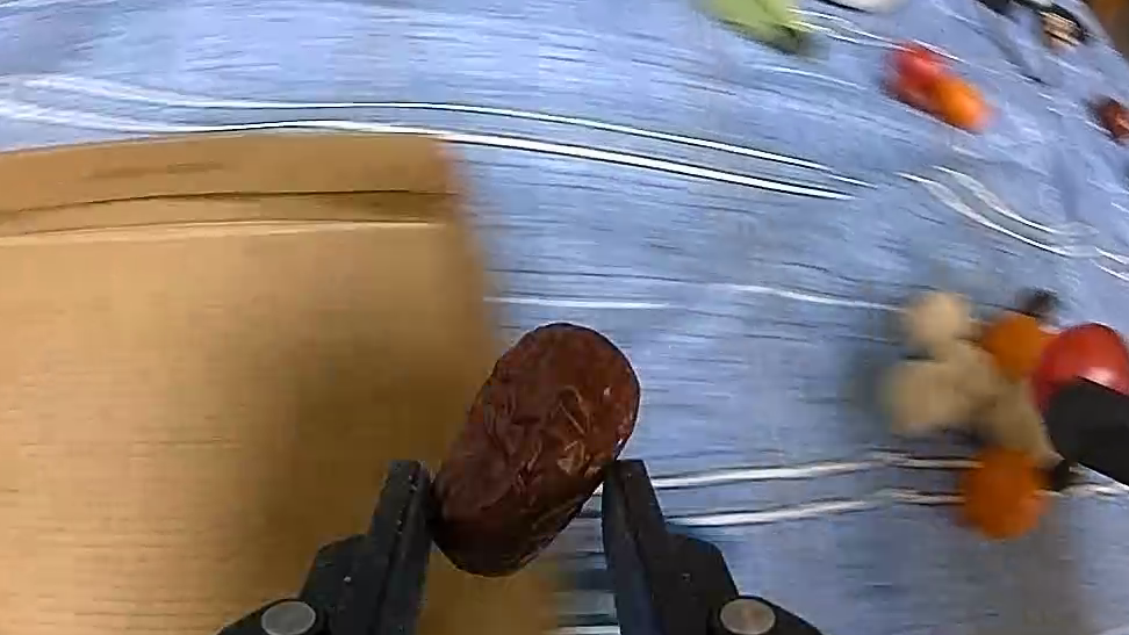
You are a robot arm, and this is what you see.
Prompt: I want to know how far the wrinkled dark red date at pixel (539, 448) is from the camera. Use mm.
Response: The camera is 108 mm from the wrinkled dark red date at pixel (539, 448).

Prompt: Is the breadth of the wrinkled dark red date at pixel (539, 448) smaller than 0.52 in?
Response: Nope

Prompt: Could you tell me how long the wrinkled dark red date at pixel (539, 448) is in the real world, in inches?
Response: I'd say 1.8 in.

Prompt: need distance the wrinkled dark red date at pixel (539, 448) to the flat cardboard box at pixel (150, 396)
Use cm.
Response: roughly 14.2 cm

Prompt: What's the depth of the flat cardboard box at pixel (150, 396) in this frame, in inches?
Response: Approximately 7.6 in.

